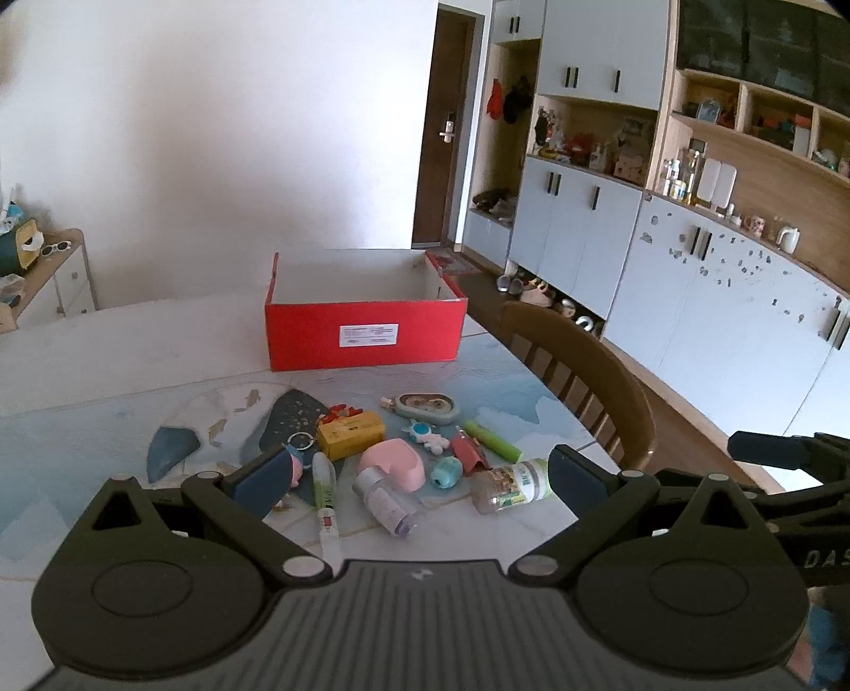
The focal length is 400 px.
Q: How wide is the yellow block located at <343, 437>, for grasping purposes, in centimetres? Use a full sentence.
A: The estimated width of the yellow block located at <343, 437> is 4.3 cm.
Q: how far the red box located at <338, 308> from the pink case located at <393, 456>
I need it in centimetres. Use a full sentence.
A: Measured point to point, the red box located at <338, 308> and the pink case located at <393, 456> are 21.0 cm apart.
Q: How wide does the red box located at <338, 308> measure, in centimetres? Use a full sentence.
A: To fit around the red box located at <338, 308>, the fingers should spread 27.6 cm.
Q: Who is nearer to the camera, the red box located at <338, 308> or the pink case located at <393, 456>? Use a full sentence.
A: Between the red box located at <338, 308> and the pink case located at <393, 456>, the one that comes first in depth is the pink case.
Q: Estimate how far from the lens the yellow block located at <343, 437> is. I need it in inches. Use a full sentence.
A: Relative to the camera, the yellow block located at <343, 437> sits at a depth of 16.4 in.
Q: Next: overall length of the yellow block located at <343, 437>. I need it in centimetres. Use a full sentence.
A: The estimate for the length of the yellow block located at <343, 437> is 7.6 cm.
